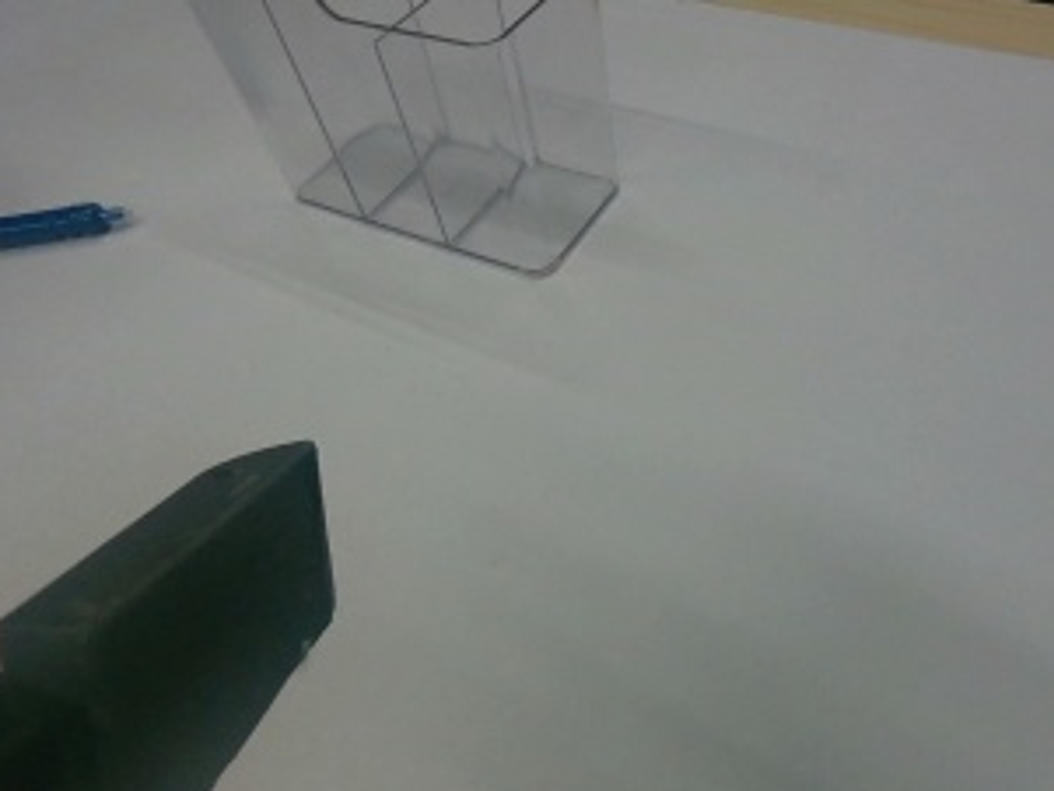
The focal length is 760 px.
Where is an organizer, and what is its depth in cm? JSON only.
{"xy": [428, 103], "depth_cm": 22.9}
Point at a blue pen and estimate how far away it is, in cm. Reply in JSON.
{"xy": [85, 218], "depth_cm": 30.4}
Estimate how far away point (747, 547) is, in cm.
20.3
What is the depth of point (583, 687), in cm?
18.5
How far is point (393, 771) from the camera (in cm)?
17.7
